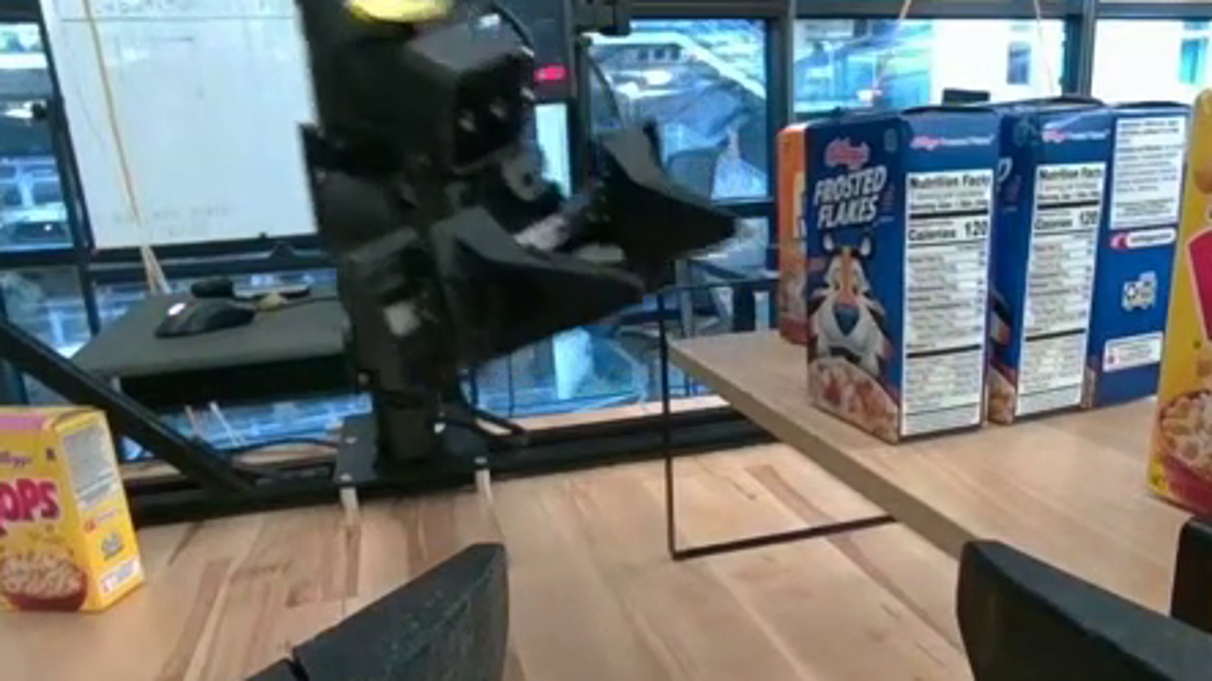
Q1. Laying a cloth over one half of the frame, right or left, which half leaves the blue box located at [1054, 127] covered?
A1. Right

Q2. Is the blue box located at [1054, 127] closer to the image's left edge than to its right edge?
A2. No

